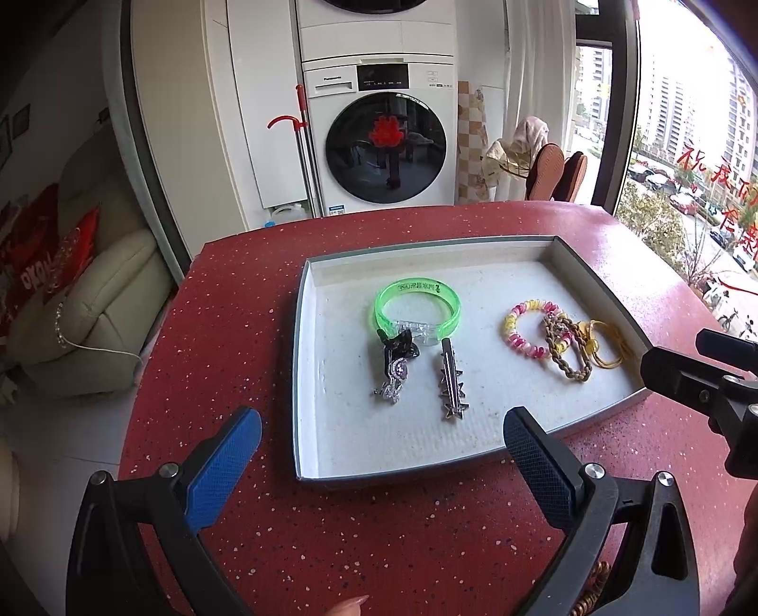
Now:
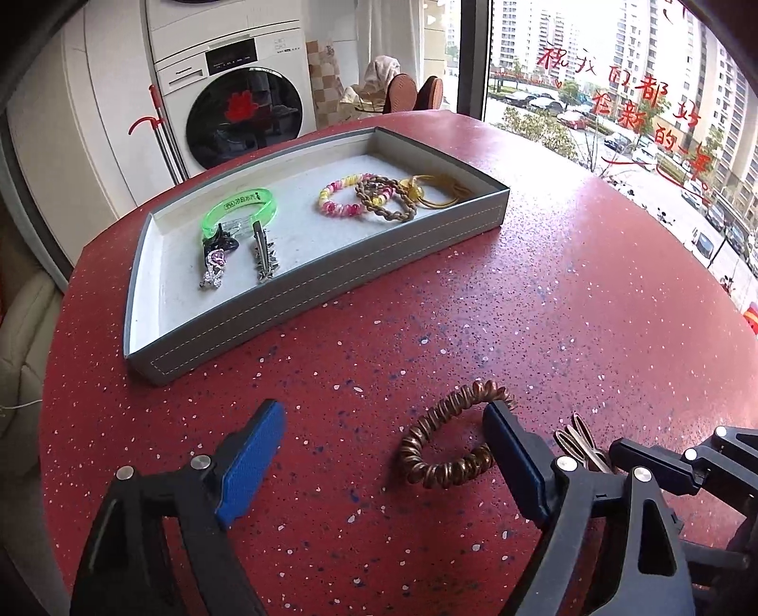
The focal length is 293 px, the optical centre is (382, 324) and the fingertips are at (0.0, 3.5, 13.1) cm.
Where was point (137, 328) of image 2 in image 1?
[301, 431]
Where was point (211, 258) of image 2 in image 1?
[394, 368]
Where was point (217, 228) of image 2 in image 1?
[400, 329]
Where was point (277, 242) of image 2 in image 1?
[464, 369]
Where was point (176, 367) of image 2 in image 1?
[344, 486]
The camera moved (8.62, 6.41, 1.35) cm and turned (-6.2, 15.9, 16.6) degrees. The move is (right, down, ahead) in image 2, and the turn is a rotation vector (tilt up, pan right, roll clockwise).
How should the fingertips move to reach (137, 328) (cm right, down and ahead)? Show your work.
In image 1: (301, 431)
Lens distortion: too large to triangulate
Depth by eye ≈ 14.1 cm
Right of the camera ≈ -16.0 cm
Down from the camera ≈ 0.3 cm
From the fingertips = (right, down, depth) − fingertips = (-16.0, 0.3, 14.1) − (0.0, 3.5, 13.1) = (-16.0, -3.2, 1.0) cm
Would closing now pinch that exact spot? no
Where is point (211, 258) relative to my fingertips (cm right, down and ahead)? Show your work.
In image 1: (394, 368)
Lens distortion: too large to triangulate
Depth by eye ≈ 18.9 cm
Right of the camera ≈ -12.9 cm
Down from the camera ≈ -5.0 cm
From the fingertips = (right, down, depth) − fingertips = (-12.9, -5.0, 18.9) − (0.0, 3.5, 13.1) = (-12.9, -8.5, 5.8) cm
Would closing now pinch that exact spot? no
